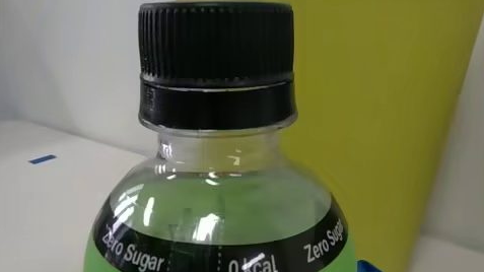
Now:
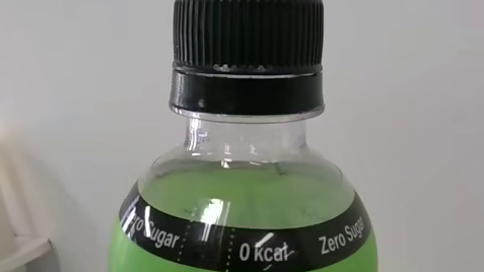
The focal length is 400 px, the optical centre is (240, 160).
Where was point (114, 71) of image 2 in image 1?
out of view
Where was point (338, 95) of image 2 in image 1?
out of view
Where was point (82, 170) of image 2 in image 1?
out of view
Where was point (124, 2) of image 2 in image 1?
out of view
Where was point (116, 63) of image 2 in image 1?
out of view
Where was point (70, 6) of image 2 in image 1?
out of view
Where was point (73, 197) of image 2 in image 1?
out of view
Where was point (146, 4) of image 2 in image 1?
out of view
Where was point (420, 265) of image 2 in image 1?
out of view
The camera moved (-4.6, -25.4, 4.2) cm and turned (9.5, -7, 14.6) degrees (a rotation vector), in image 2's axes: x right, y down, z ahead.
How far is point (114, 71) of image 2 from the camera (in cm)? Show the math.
In image 1: out of view, so can't triangulate
Estimated depth: about 47.6 cm
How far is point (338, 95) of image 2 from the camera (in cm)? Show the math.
In image 1: out of view, so can't triangulate
Estimated depth: about 31.1 cm
